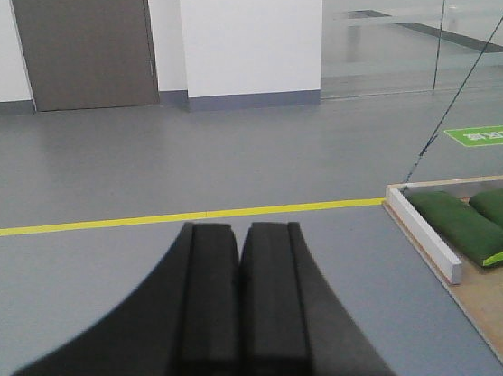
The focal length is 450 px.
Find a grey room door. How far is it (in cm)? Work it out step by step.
Position in the image: (78, 24)
Edge pixels: (18, 30), (149, 15)
Size in pixels = sqrt((149 - 18)^2 + (30 - 15)^2) = 132 px
True size ≈ 90.9 cm
Depth = focal length * true size / size in pixels = 450 * 90.9 / 132 = 309.9 cm
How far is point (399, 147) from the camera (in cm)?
242.5
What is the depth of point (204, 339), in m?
0.084
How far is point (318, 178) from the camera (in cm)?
213.3
